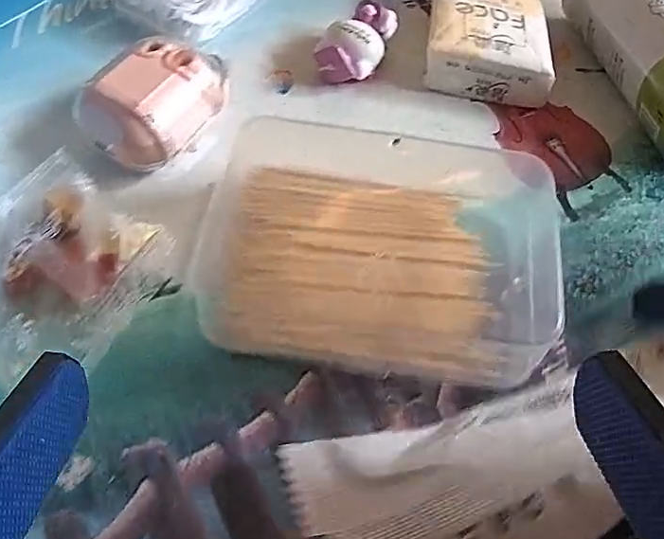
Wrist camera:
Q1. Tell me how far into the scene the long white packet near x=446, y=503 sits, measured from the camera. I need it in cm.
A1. about 14.1 cm

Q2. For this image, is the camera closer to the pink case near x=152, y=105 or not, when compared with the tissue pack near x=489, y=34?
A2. yes

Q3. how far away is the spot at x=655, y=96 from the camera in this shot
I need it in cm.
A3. about 18.4 cm

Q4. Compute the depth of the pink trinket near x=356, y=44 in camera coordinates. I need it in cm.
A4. about 19.9 cm

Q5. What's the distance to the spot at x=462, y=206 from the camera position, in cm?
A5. about 18.2 cm

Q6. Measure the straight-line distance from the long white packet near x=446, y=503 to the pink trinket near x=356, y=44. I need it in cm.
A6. about 15.5 cm

